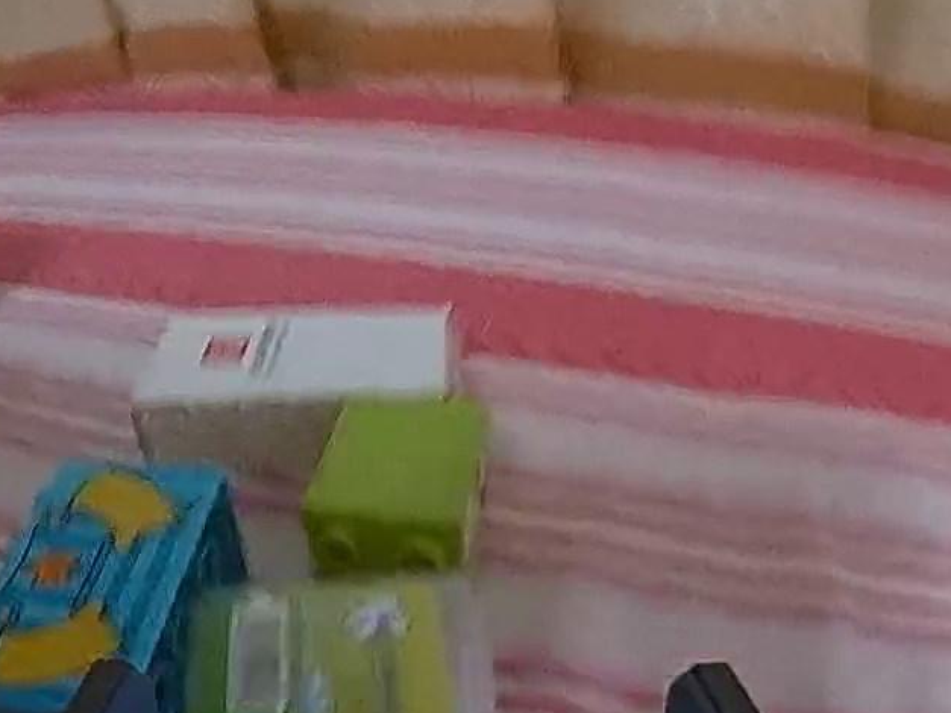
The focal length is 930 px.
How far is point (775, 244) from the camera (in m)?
0.31
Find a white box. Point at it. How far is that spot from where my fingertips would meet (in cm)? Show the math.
Where the fingertips would meet: at (415, 691), depth ≈ 12.9 cm
White box: at (240, 392), depth ≈ 21.6 cm
Ahead = object depth - fingertip depth = 21.6 - 12.9 = 8.7 cm
Right of the fingertips ≈ -4.0 cm
Down from the fingertips ≈ -4.6 cm
Straight-line distance = √(ahead² + right² + down²) = √(8.7² + (-4.0)² + (-4.6)²) = 10.6 cm
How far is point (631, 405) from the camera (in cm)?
24.4
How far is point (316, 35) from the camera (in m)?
0.46
